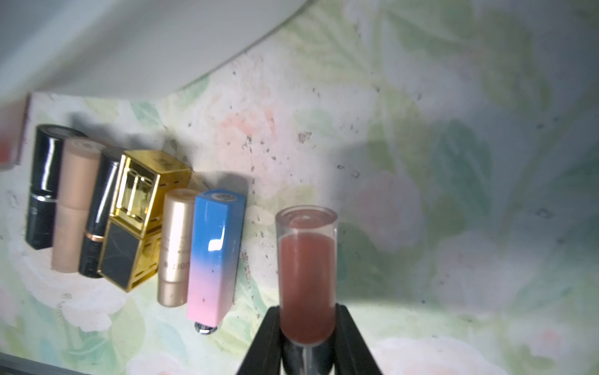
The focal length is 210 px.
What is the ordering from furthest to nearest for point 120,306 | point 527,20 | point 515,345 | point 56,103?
point 120,306, point 56,103, point 515,345, point 527,20

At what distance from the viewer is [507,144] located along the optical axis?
9.2cm

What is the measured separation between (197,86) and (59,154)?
0.091 meters

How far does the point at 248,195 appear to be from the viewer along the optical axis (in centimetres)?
12.0

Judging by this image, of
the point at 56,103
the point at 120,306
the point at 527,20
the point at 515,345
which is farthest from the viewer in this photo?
the point at 120,306

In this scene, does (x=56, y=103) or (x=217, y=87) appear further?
(x=56, y=103)

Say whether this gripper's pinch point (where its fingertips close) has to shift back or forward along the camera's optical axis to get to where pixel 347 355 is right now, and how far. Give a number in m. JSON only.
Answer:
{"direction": "back", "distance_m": 0.029}

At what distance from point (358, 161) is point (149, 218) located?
4.45 inches

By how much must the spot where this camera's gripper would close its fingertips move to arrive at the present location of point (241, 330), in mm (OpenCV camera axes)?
(-42, 34, 46)

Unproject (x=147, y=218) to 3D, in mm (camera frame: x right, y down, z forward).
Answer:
(-82, 12, 111)

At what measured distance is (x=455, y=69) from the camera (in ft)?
0.296

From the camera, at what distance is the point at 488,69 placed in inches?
3.47

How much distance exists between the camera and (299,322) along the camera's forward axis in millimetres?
75

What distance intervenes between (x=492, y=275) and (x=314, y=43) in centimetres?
13.6

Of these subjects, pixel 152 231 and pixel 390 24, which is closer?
pixel 390 24

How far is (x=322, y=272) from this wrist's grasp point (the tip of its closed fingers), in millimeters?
33

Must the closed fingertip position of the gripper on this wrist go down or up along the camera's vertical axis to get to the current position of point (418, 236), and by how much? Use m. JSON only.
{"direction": "up", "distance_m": 0.031}

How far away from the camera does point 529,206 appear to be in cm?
9.5

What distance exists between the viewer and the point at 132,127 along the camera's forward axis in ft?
0.416

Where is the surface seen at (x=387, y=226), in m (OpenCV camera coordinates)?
(0.044, 0.016, 0.109)

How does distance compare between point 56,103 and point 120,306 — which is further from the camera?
point 120,306

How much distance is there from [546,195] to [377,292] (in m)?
0.087

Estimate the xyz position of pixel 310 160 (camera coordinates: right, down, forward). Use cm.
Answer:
(0.5, -1.7, 11.0)

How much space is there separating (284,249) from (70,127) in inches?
6.57

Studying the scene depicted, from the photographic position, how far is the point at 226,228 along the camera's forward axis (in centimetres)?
10.5

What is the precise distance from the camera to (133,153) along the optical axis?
109 mm

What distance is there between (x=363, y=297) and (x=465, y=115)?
0.322 ft
